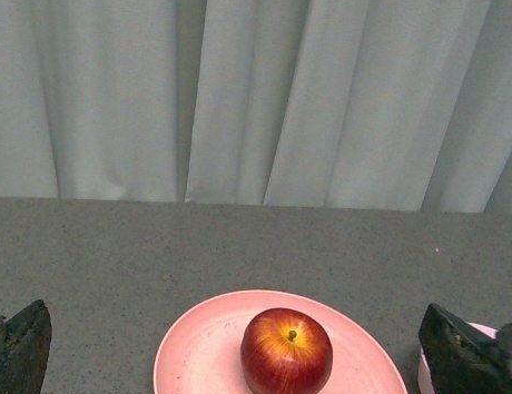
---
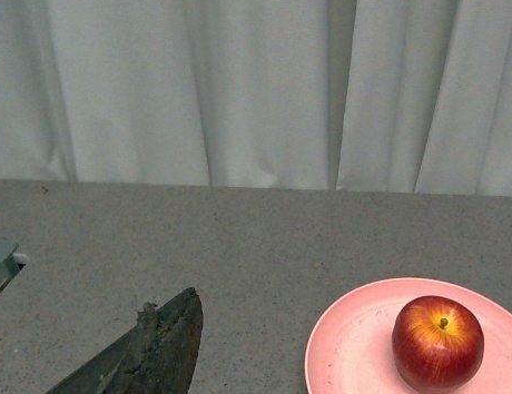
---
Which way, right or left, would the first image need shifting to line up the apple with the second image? right
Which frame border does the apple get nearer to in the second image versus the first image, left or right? right
